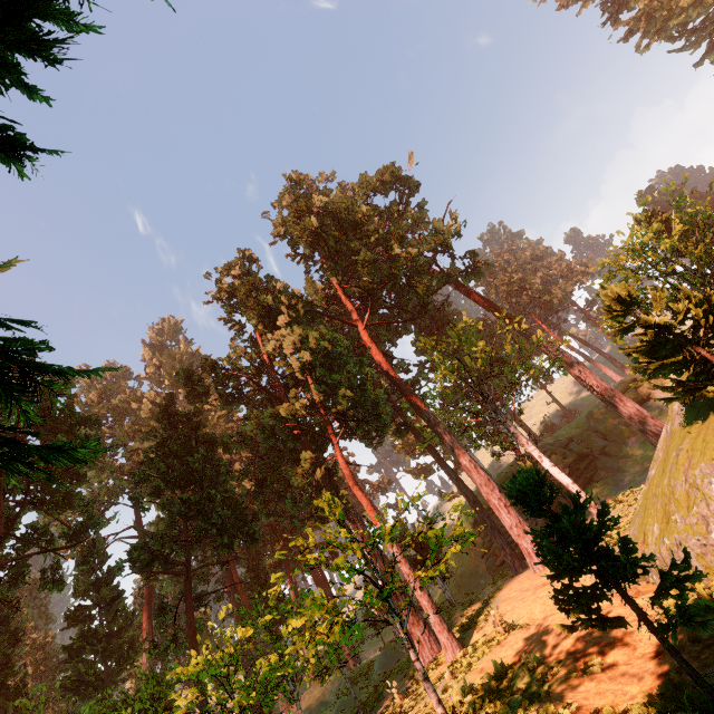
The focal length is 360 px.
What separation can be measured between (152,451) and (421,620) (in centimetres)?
1990

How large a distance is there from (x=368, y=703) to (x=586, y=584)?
19.2 m

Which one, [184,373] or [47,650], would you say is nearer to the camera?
[184,373]

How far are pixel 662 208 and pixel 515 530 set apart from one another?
73978 millimetres

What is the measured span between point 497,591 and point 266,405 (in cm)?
2358

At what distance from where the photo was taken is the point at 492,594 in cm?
1980

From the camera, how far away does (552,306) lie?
181 feet

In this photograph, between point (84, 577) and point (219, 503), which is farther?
point (84, 577)

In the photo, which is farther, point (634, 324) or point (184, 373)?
point (184, 373)

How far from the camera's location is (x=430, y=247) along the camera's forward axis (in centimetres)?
3195

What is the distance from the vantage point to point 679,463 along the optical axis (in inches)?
358

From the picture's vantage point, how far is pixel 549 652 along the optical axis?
920 cm

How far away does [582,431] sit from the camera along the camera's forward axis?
1607 inches

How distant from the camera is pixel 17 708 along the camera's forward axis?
33.1 meters

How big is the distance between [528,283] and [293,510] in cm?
5287

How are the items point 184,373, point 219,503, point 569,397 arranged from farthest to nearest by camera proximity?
point 569,397 → point 184,373 → point 219,503

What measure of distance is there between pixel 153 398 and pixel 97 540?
22768 millimetres

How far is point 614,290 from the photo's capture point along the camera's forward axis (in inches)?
403

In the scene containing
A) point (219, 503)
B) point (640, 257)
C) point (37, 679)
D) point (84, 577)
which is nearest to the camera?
point (640, 257)

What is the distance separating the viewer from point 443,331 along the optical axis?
42.3m

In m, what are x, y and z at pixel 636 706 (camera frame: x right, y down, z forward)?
(4.51, 5.64, 5.76)

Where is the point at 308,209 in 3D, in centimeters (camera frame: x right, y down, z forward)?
(-457, -1392, 3362)

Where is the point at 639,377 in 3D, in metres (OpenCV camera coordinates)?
(31.94, 2.33, 40.31)
